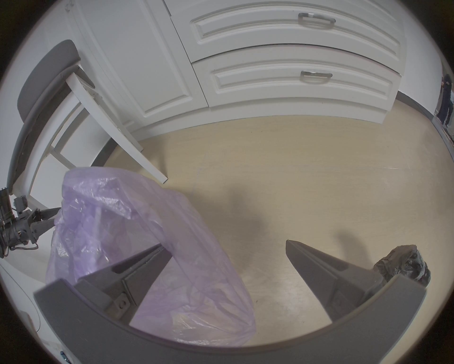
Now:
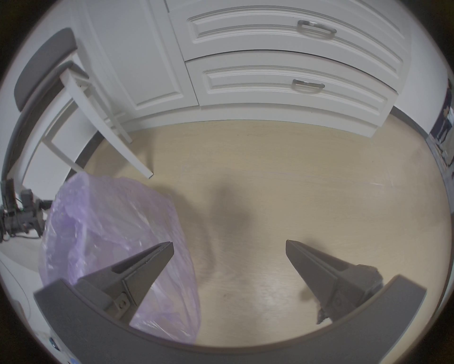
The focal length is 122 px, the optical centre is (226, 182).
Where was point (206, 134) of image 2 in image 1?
[218, 134]
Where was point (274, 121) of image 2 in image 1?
[286, 115]
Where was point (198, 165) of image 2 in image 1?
[214, 165]
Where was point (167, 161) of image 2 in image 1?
[181, 164]
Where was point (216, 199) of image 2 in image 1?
[237, 198]
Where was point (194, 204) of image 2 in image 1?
[214, 205]
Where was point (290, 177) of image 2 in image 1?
[312, 168]
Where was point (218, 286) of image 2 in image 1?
[248, 291]
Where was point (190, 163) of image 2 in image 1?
[205, 164]
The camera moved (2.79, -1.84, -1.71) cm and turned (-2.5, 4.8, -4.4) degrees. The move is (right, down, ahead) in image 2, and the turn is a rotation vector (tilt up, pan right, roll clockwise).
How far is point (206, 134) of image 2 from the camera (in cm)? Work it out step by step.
In image 1: (218, 134)
Lens distortion: small
With the camera's turn undone = (218, 134) rotated by (2.5, -4.8, 4.4) degrees = (211, 126)
Disparity in y = 126 - 134 = -8 px, too small to triangulate
Estimated depth ~ 47.0 cm
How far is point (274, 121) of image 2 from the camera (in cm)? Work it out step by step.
In image 1: (286, 115)
Lens distortion: too large to triangulate
Estimated depth ~ 44.9 cm
